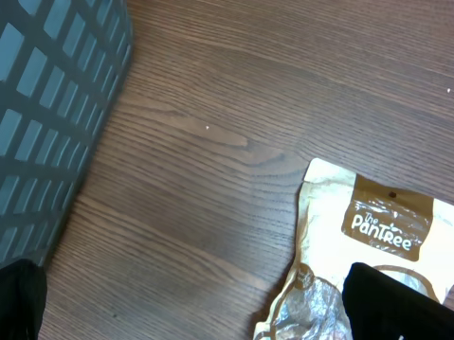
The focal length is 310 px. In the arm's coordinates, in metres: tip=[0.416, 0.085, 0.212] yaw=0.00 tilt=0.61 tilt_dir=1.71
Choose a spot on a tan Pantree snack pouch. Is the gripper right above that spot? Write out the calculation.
Tan Pantree snack pouch: pixel (373, 224)
Going straight down, the gripper lands at: (207, 235)
Gap right in the image: about 0.149 m
Gap up in the image: about 0.013 m
Image right, in the arm's axes = (cos(yaw), sin(yaw)) = (cos(0.00), sin(0.00)) = (1.000, 0.000)
Image up, in the arm's axes = (-sin(yaw), cos(yaw)) = (0.000, 1.000)
Move = gap right * image right + gap up * image up = 0.149 * (1.000, 0.000) + 0.013 * (0.000, 1.000) = (0.149, 0.013) m
Goal = tip + move = (0.416, 0.085) + (0.149, 0.013) = (0.565, 0.098) m
Length of the move = sqrt(0.149^2 + 0.013^2) = 0.150 m
Lined up (within 0.02 m)? 0.150 >= 0.02, so no
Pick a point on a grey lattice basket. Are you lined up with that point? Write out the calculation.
Grey lattice basket: pixel (5, 66)
Going straight down, the gripper lands at: (207, 235)
Gap right in the image: about -0.094 m
Gap up in the image: about 0.091 m
Image right, in the arm's axes = (cos(yaw), sin(yaw)) = (cos(0.00), sin(0.00)) = (1.000, 0.000)
Image up, in the arm's axes = (-sin(yaw), cos(yaw)) = (0.000, 1.000)
Move = gap right * image right + gap up * image up = -0.094 * (1.000, 0.000) + 0.091 * (0.000, 1.000) = (-0.094, 0.091) m
Goal = tip + move = (0.416, 0.085) + (-0.094, 0.091) = (0.322, 0.176) m
Length of the move = sqrt((-0.094)^2 + 0.091^2) = 0.131 m
Lined up (within 0.02 m)? 0.131 >= 0.02, so no
